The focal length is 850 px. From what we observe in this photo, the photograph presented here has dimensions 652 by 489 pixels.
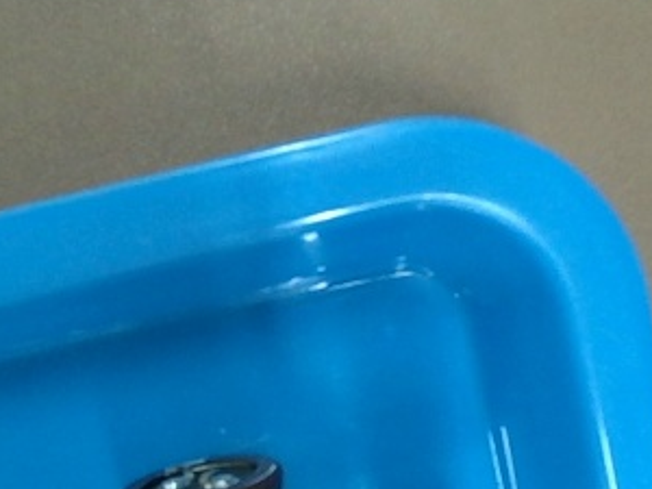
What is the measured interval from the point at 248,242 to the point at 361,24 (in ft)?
0.18

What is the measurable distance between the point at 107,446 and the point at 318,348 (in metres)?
0.04

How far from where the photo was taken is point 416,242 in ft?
0.49

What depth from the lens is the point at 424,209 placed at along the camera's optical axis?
0.443ft

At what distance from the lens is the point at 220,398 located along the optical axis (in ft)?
0.52

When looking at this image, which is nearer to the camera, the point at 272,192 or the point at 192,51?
the point at 272,192

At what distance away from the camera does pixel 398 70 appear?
16.6cm

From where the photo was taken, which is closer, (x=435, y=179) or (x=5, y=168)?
(x=435, y=179)

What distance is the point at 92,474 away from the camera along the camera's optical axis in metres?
0.16

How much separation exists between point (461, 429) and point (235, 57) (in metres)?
0.08

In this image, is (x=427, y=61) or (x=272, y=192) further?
(x=427, y=61)

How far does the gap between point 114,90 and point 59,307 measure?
46 millimetres

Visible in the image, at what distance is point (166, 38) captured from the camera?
0.16 meters

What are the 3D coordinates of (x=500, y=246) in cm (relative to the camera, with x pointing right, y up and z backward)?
(2.9, -0.1, -14.1)

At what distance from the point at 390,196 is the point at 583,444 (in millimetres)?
53

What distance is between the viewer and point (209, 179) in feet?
0.43

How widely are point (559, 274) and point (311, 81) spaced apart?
0.06m

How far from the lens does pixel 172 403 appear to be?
159 mm

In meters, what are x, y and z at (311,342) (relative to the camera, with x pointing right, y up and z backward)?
(-0.003, -0.019, -0.161)

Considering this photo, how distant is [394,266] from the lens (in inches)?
6.32

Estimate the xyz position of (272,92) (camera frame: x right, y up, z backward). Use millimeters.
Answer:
(-10, 28, -164)
